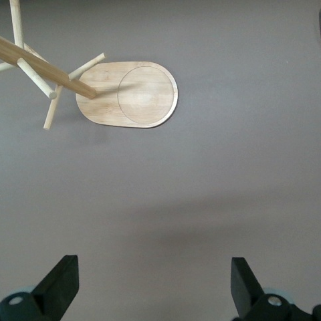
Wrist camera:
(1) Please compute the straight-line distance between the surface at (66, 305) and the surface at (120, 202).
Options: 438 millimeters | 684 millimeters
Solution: 438 millimeters
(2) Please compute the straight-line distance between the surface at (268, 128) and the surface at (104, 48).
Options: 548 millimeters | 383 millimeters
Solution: 383 millimeters
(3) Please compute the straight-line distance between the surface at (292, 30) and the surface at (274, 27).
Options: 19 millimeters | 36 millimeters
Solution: 36 millimeters
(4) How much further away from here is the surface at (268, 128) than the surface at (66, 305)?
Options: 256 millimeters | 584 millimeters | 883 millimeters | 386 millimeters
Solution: 386 millimeters
